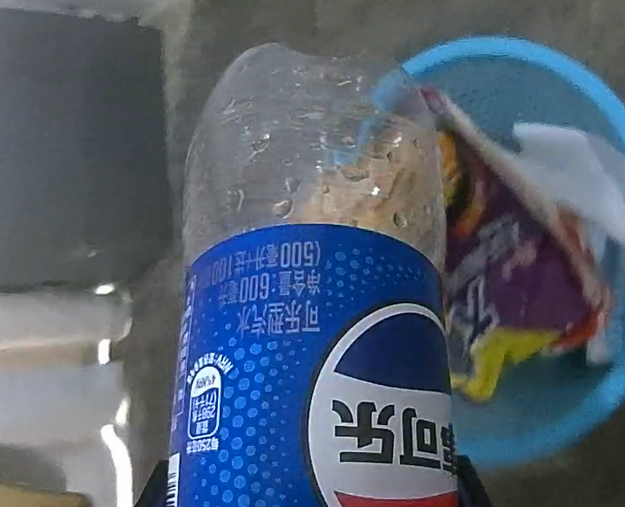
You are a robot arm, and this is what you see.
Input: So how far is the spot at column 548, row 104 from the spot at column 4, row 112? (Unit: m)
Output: 0.939 m
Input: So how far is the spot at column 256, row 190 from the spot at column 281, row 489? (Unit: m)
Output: 0.061 m
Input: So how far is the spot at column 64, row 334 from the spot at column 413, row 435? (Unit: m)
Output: 1.195 m
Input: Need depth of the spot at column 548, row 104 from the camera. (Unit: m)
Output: 0.272 m
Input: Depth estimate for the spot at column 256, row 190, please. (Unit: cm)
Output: 11.3 cm
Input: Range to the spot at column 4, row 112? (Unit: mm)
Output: 868 mm
